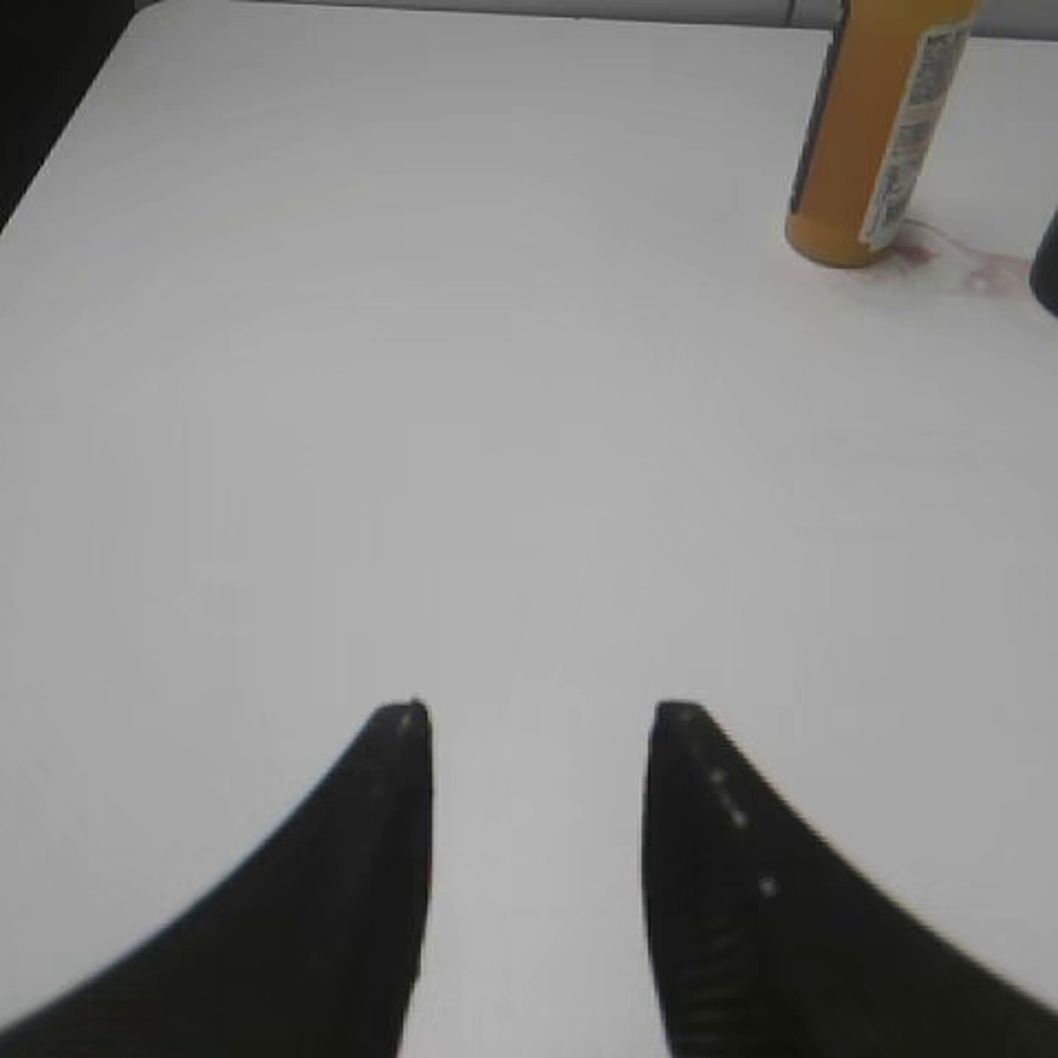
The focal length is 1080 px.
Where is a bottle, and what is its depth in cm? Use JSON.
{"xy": [895, 49], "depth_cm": 42.2}
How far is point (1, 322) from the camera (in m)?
0.493
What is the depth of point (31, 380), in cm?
47.0
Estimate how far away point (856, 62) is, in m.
0.435
